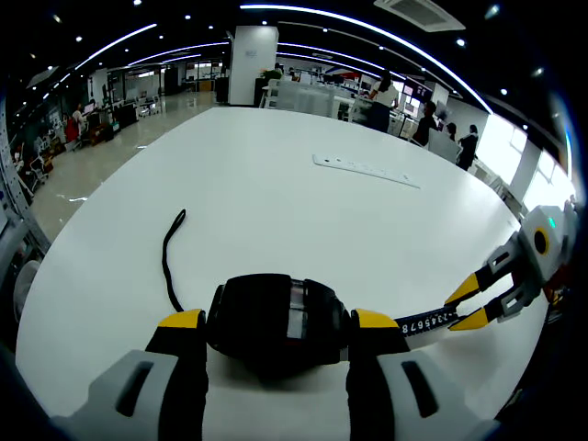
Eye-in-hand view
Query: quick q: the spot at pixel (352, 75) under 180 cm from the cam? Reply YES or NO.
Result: NO
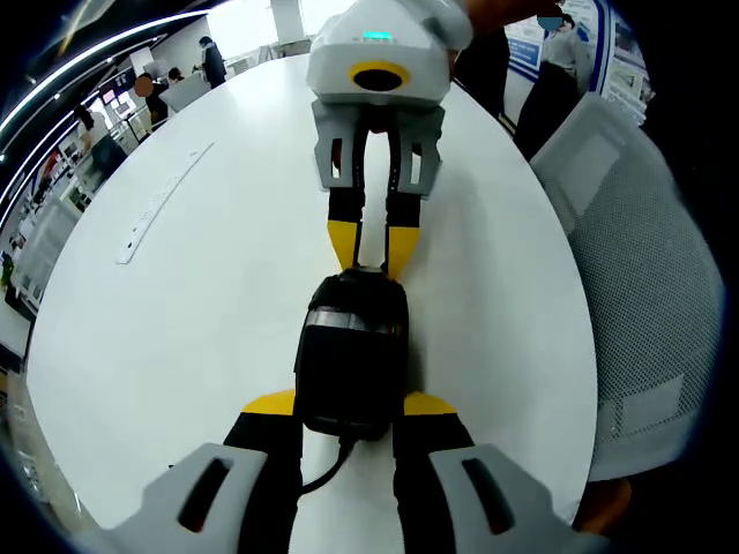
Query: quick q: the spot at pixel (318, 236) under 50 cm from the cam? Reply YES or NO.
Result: YES
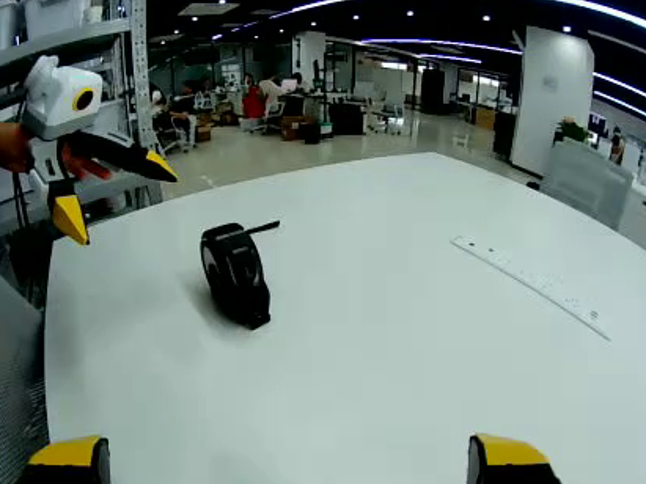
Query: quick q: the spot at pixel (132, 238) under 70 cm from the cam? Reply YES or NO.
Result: YES
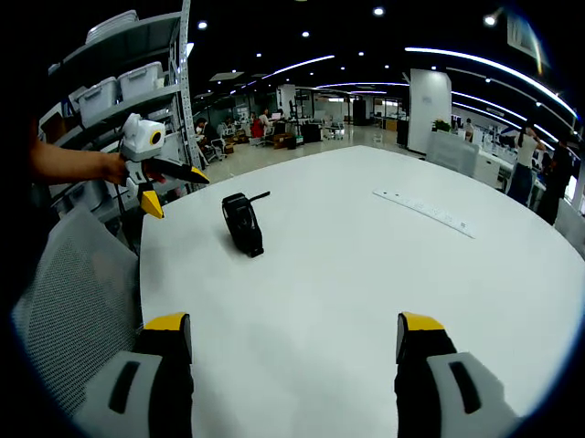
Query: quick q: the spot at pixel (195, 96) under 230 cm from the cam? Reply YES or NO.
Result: NO
